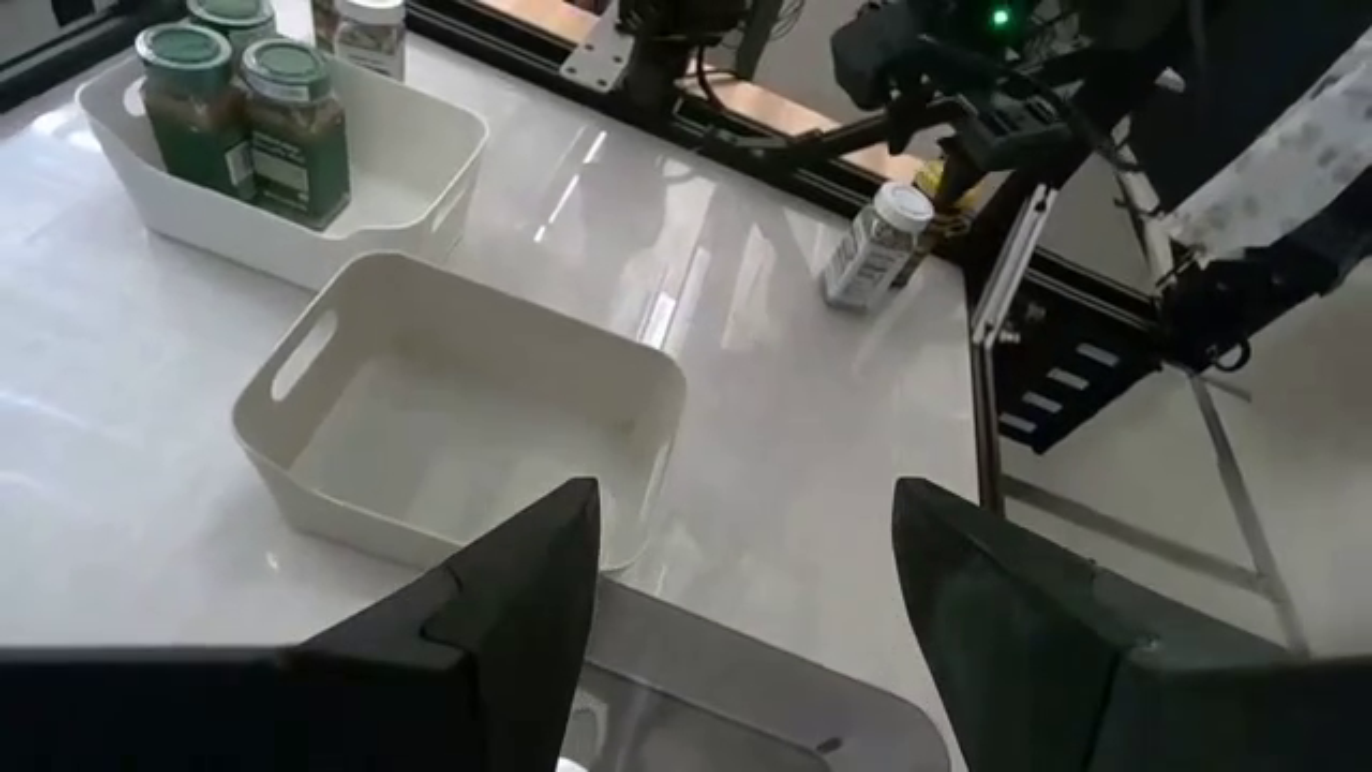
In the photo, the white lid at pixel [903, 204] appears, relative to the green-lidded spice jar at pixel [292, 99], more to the right.
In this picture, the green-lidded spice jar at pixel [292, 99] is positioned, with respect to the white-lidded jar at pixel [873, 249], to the left.
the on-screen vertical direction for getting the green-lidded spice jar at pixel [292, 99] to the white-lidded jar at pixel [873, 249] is down
